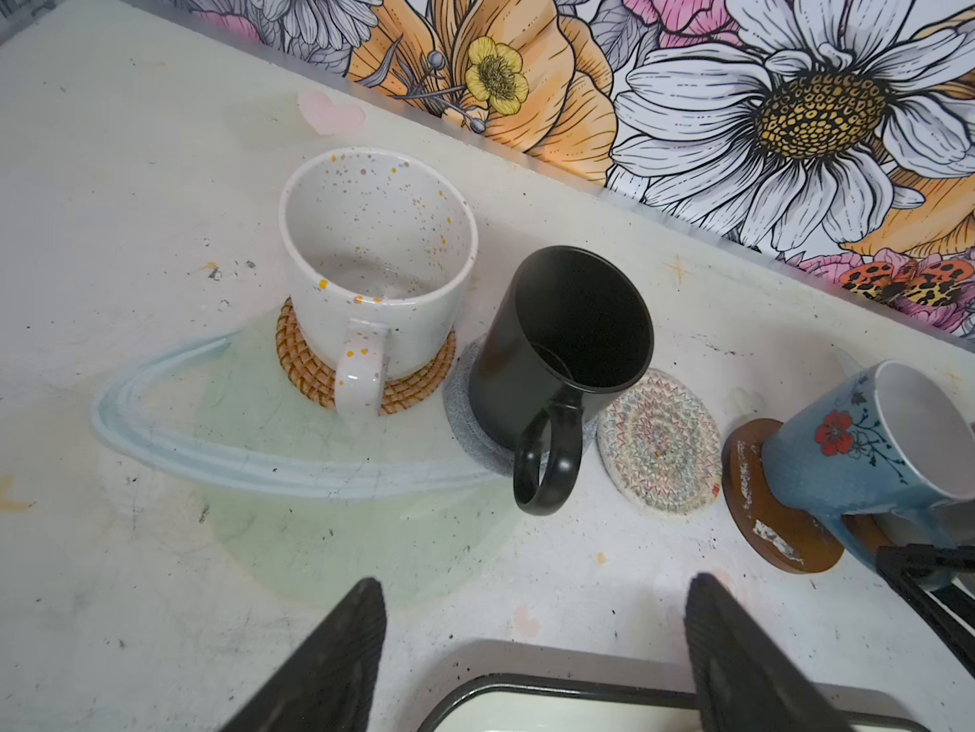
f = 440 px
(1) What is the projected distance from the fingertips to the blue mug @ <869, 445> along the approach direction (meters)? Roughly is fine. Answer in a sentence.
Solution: The approach depth from the fingertips to the blue mug @ <869, 445> is about 0.14 m.
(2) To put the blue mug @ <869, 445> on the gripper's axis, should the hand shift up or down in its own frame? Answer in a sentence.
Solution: In the tool frame, the vertical direction toward the blue mug @ <869, 445> is down.
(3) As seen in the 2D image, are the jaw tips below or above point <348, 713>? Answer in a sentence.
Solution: In the 2D image, the jaw tips are above point <348, 713>.
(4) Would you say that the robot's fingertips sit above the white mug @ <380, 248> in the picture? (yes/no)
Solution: No.
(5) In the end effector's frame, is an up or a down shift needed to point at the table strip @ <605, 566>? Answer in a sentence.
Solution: For pointing at the table strip @ <605, 566>, the required vertical shift in gripper coordinates is down.
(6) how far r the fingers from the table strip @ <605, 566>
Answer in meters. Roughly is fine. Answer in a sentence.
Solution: The table strip @ <605, 566> is located 0.20 m from the end effector's fingertips.
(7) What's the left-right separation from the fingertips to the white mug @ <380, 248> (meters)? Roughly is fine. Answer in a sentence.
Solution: The left-right offset of the white mug @ <380, 248> with respect to the end effector is 0.10 m to the left.
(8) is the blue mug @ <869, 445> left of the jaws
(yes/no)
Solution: No
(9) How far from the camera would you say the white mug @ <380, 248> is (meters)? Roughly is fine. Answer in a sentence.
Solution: In this image, the depth of the white mug @ <380, 248> is roughly 0.28 m.
